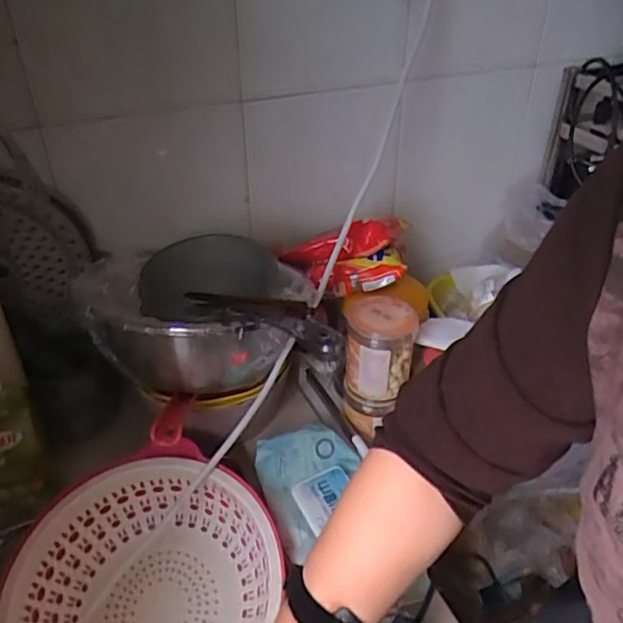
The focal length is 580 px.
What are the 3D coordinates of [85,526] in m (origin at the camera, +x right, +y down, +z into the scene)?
(-0.267, 0.254, 0.683)

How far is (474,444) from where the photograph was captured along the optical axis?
355mm

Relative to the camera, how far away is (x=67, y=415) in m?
0.732

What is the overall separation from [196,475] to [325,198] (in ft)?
1.850

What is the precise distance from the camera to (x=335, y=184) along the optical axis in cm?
102.5

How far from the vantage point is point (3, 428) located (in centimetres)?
61.5

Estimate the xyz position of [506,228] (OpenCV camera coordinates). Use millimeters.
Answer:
(333, -141, 988)

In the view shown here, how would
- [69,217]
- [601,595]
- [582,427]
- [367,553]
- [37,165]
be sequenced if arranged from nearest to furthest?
[601,595], [582,427], [367,553], [37,165], [69,217]

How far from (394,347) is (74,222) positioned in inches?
16.83

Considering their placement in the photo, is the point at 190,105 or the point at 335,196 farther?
the point at 335,196

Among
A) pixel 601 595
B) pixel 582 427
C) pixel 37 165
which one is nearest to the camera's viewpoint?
pixel 601 595

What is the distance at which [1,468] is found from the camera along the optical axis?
65.2 cm

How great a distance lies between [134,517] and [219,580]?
0.425ft

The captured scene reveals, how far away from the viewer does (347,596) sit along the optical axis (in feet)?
1.313

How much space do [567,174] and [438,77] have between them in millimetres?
330

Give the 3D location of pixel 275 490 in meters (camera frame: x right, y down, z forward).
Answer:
(-0.043, 0.215, 0.694)

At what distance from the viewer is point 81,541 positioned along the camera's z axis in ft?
2.236

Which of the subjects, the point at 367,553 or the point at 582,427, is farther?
the point at 367,553

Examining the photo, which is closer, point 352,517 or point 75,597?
point 352,517

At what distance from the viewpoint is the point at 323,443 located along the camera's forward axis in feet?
2.412

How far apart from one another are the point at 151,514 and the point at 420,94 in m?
0.681

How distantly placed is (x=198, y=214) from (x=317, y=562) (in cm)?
82.0

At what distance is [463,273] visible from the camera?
1.020 meters
